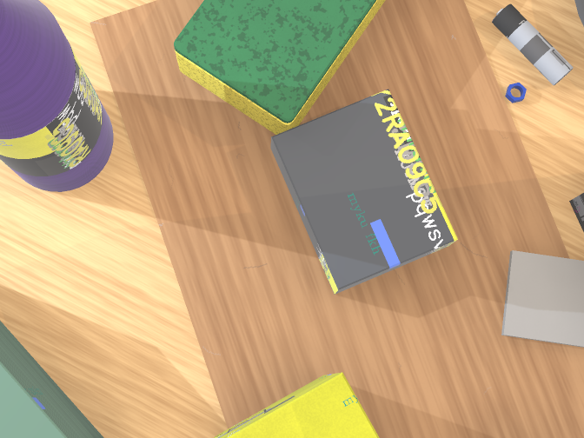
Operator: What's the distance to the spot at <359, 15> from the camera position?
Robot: ~50.6 centimeters.
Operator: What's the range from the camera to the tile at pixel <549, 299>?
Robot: ~52.1 centimeters.
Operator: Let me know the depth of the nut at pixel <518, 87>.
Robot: ~54.3 centimeters.
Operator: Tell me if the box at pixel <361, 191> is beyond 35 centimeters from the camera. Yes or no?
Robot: Yes.
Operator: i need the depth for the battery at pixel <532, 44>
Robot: ~53.6 centimeters.
